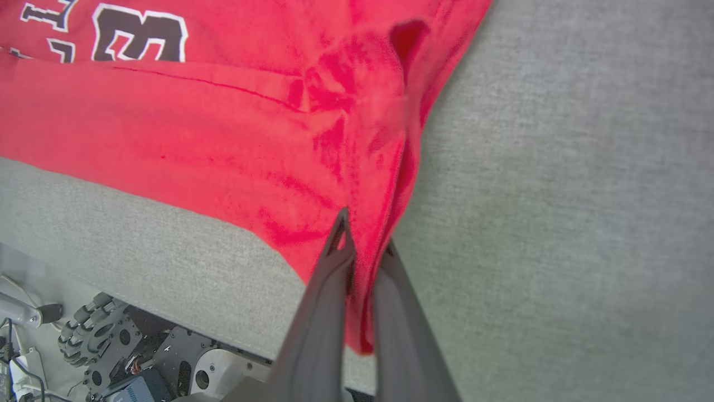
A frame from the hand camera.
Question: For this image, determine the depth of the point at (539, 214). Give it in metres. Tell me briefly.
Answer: Its depth is about 0.106 metres.

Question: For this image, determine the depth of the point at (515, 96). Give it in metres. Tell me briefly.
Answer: Its depth is about 0.105 metres.

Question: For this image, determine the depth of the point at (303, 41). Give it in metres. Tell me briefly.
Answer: Its depth is about 0.119 metres.

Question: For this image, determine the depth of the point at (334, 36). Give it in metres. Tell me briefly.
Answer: Its depth is about 0.114 metres.

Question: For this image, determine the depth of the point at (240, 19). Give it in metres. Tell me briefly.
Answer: Its depth is about 0.129 metres.

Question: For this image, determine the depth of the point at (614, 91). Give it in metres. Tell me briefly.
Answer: Its depth is about 0.098 metres.

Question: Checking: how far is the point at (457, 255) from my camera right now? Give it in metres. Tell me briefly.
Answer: About 0.114 metres from the camera.

